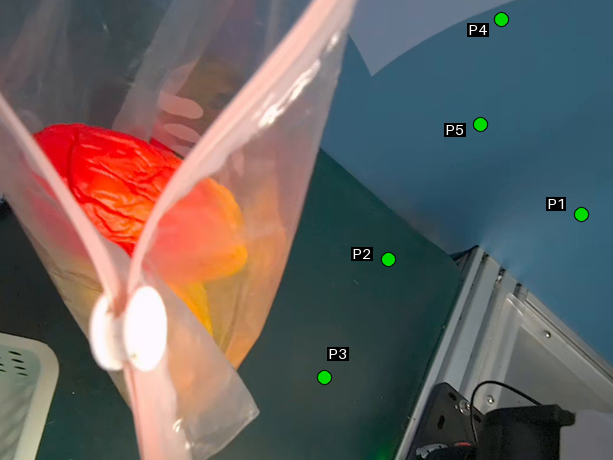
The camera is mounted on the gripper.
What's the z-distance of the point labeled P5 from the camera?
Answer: Approx. 49.7 cm.
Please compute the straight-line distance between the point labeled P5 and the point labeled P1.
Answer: Approx. 14.8 cm.
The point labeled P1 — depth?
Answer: Approx. 51.6 cm.
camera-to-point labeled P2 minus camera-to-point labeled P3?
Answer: Approx. 12.0 cm.
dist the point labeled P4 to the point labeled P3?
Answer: Approx. 35.5 cm.
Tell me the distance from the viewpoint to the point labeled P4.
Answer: Approx. 44.2 cm.
